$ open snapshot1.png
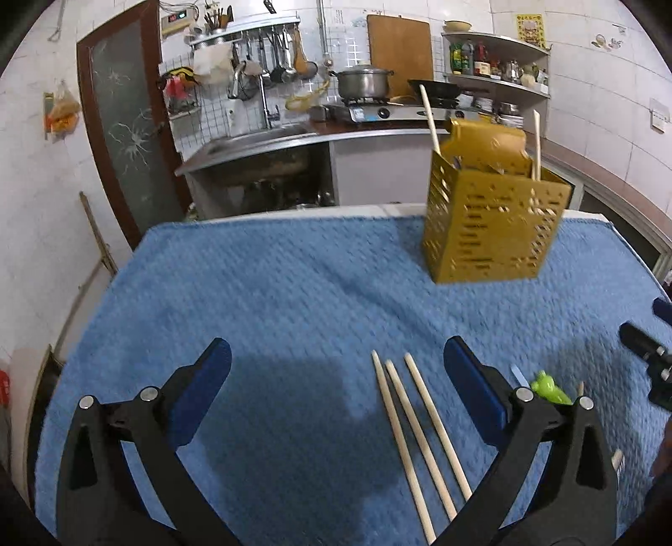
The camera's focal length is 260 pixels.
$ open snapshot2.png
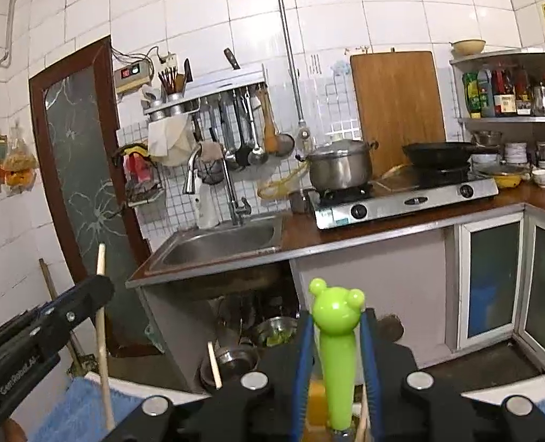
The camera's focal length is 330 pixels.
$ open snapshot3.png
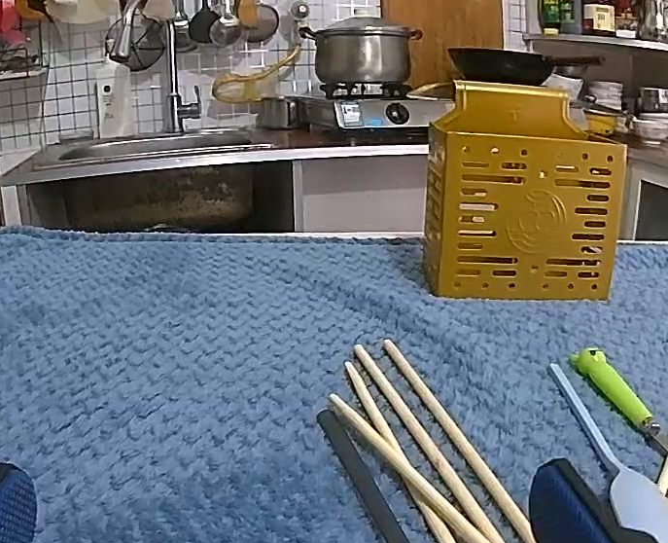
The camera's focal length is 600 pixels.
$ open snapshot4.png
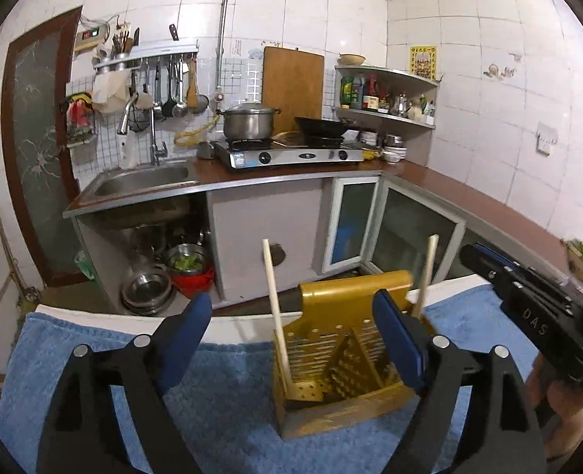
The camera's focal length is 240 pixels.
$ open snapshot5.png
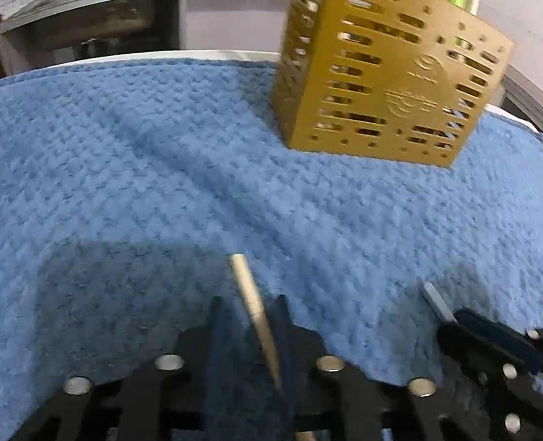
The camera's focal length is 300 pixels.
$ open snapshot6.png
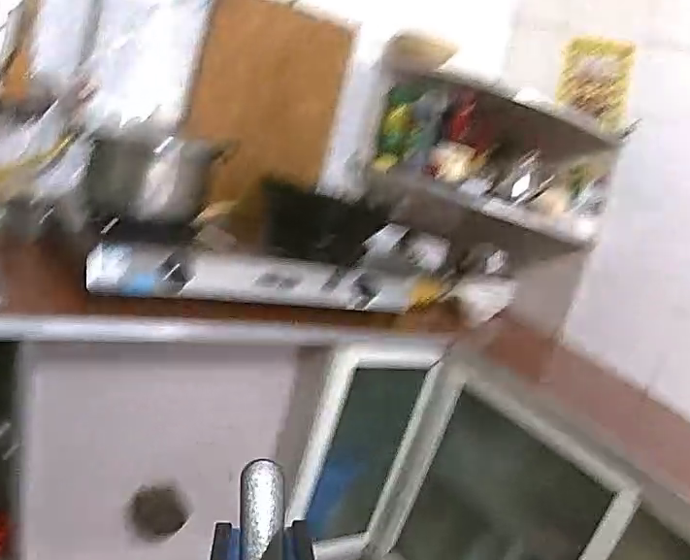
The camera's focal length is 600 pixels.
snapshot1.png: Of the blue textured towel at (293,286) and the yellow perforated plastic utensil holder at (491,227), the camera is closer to the yellow perforated plastic utensil holder.
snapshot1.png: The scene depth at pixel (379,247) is 32 centimetres.
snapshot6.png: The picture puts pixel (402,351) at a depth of 127 centimetres.
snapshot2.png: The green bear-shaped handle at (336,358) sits 12 centimetres from the camera.
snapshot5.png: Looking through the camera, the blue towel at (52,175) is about 15 centimetres away.
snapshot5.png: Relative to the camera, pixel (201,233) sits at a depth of 15 centimetres.
